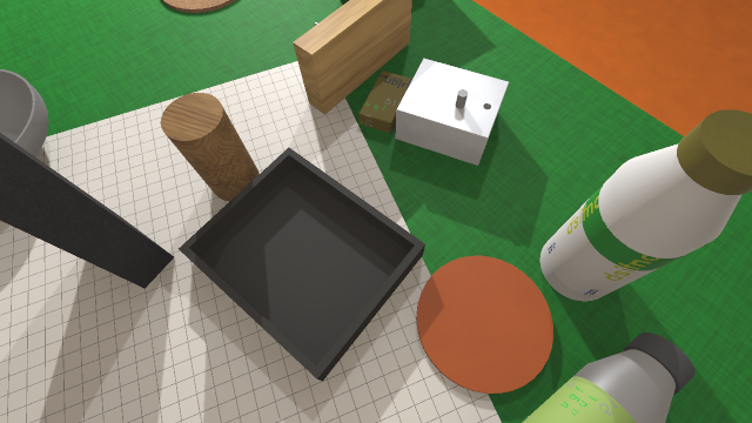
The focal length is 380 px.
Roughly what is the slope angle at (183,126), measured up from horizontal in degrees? 0
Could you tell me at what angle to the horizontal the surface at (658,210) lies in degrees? 68
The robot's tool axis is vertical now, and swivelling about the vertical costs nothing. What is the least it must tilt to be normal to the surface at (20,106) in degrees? 38
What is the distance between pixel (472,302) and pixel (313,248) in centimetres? 11
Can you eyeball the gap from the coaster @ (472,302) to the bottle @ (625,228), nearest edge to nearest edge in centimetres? 1
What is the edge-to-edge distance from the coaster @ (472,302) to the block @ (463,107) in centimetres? 8
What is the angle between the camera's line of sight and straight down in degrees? 27
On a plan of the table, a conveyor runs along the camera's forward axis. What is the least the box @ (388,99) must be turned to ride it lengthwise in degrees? 25
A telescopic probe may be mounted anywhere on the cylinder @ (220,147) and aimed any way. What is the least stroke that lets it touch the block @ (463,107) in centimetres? 11
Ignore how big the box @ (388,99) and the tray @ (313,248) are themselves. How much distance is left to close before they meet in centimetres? 6
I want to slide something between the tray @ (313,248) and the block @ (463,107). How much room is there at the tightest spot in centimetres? 7
